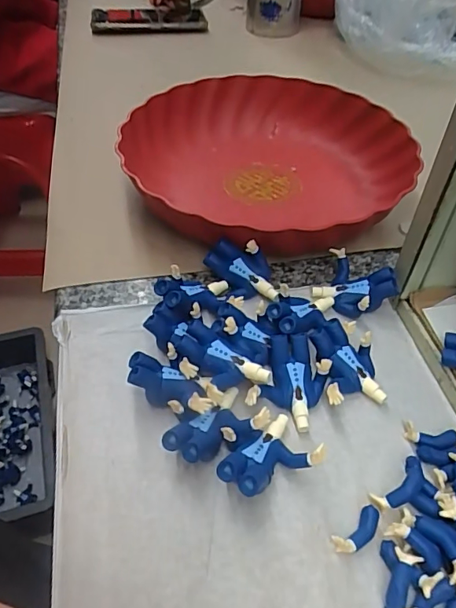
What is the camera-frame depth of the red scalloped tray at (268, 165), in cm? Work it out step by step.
Edge pixels: (117, 138), (414, 188)
True size parallel to the image plane: about 26.1 cm
Apparent size = sqrt((414 - 117)^2 + (188 - 138)^2) = 301 px
Focal length: about 490 px
Distance = focal length * true size / apparent size = 490 * 26.1 / 301 = 42.5 cm
